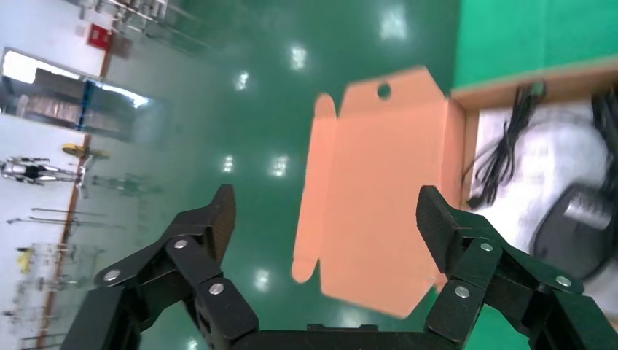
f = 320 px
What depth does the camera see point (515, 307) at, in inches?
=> About 4.0 inches.
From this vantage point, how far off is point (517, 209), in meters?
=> About 0.335 meters.
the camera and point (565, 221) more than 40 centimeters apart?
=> No.
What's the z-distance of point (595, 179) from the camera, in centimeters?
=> About 29.6 centimeters.
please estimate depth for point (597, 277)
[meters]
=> About 0.282 meters.
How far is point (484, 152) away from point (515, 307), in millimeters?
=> About 310 millimeters.
